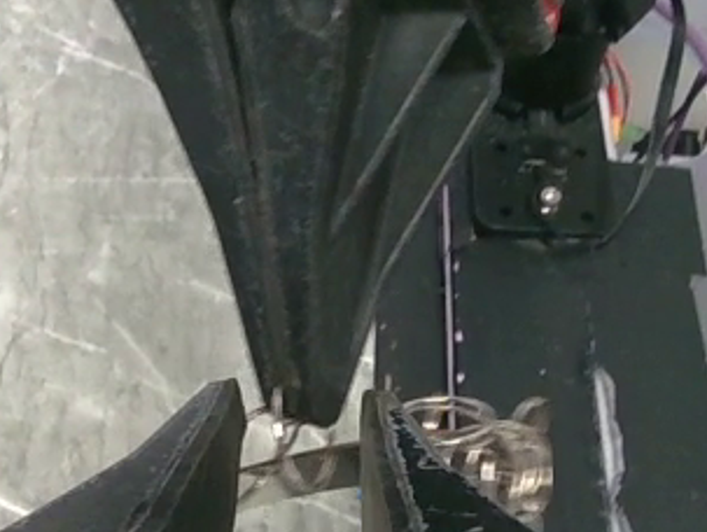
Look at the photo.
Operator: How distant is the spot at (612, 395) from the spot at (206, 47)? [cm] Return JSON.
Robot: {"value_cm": 30.8}
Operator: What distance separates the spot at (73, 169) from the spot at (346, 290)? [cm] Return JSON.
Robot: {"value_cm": 32.7}
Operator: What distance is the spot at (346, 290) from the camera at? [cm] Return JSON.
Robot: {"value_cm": 16.4}
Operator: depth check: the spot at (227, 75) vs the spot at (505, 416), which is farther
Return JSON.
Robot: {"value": "spot at (505, 416)"}
